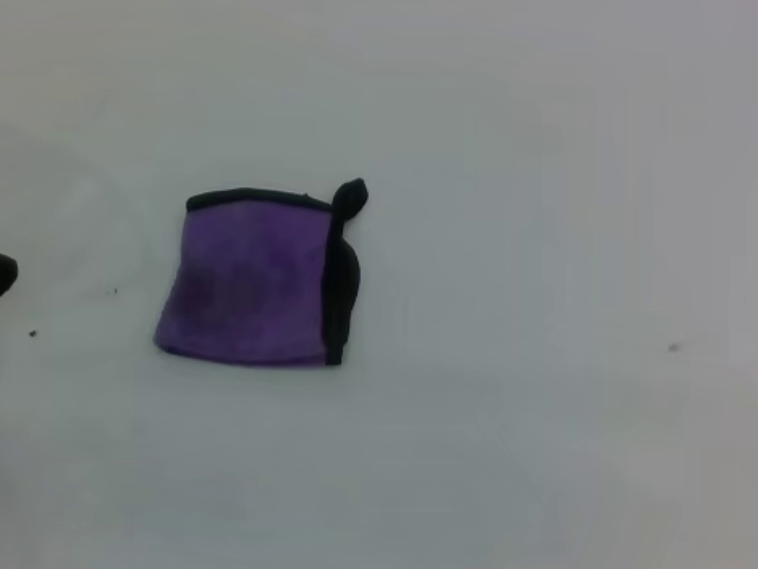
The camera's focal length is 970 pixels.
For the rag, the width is 11.0 centimetres.
